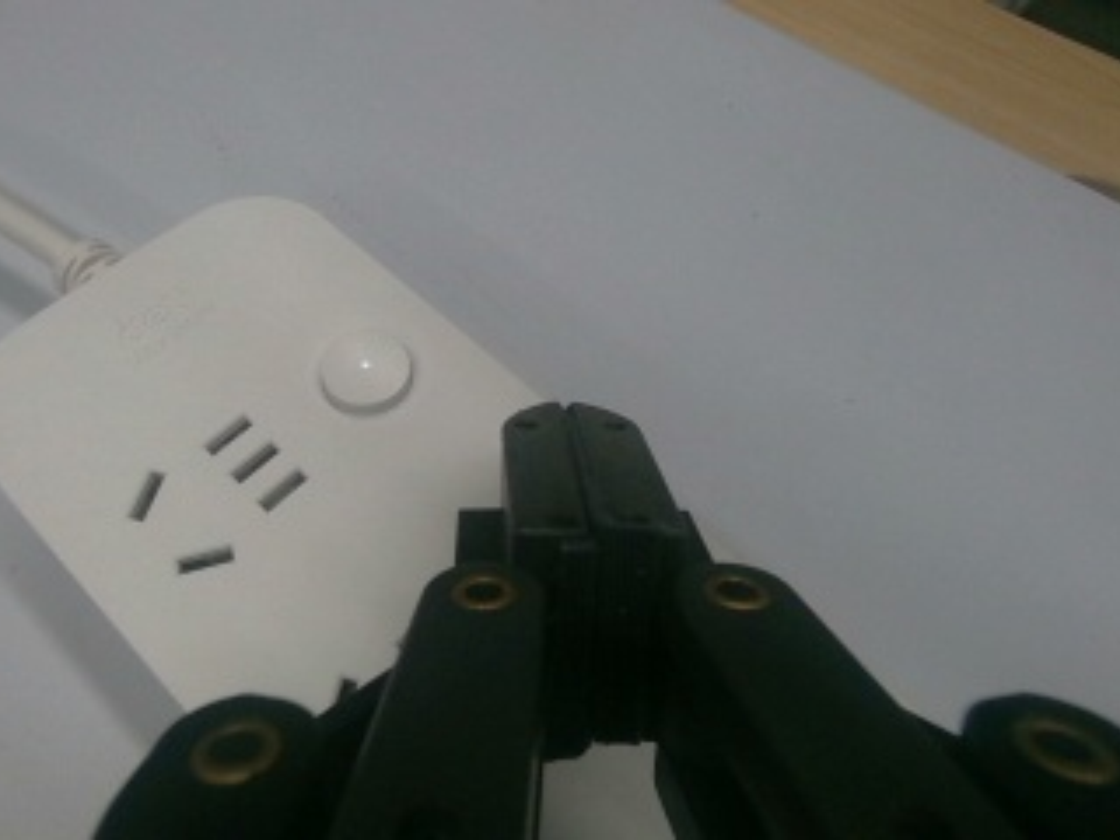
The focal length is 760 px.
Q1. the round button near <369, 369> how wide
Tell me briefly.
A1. That'd be about 1.4 cm.

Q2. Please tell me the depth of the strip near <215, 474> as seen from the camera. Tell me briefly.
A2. Somewhere near 11.1 cm.

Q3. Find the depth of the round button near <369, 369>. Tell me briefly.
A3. Estimated at 11.9 cm.

